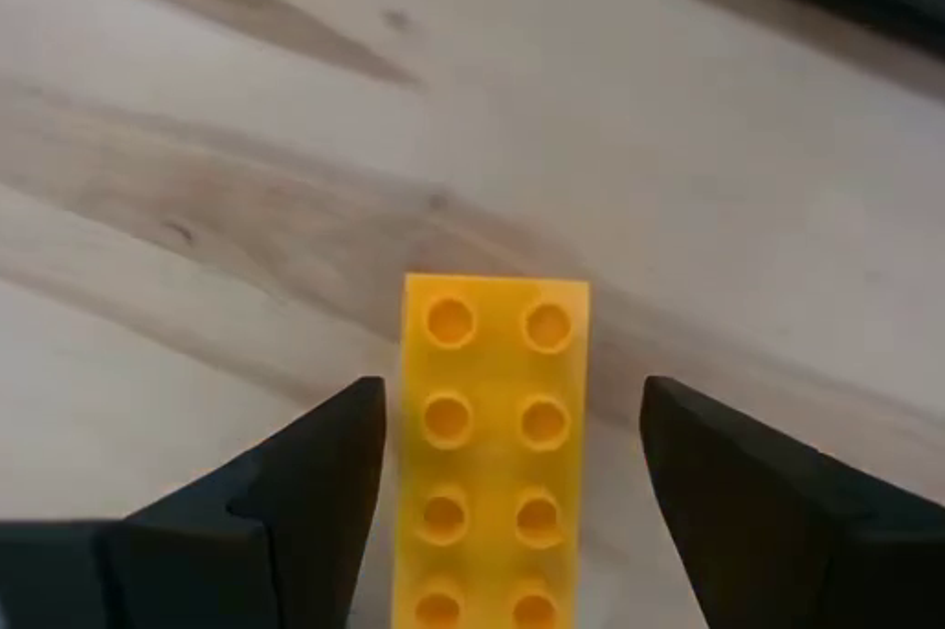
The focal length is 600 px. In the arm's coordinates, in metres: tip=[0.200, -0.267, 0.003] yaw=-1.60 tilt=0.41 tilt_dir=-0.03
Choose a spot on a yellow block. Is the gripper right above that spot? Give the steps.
Yellow block: at (496, 450)
Where the gripper would land: (518, 404)
Error right in the picture: about -0.005 m
Error up in the picture: about -0.008 m
Picture right, in the arm's axes = (cos(yaw), sin(yaw)) = (cos(-1.60), sin(-1.60)) = (-0.029, -1.000)
Picture up, in the arm's axes = (-sin(yaw), cos(yaw)) = (1.000, -0.029)
Move = error right * picture right + error up * picture up = -0.005 * (-0.029, -1.000) + (-0.008) * (1.000, -0.029) = (-0.008, 0.005) m
Goal = tip + move = (0.200, -0.267) + (-0.008, 0.005) = (0.192, -0.262) m
Length of the move = sqrt((-0.008)^2 + 0.005^2) = 0.009 m
Lined up (within 0.02 m)? 0.009 < 0.02, so yes
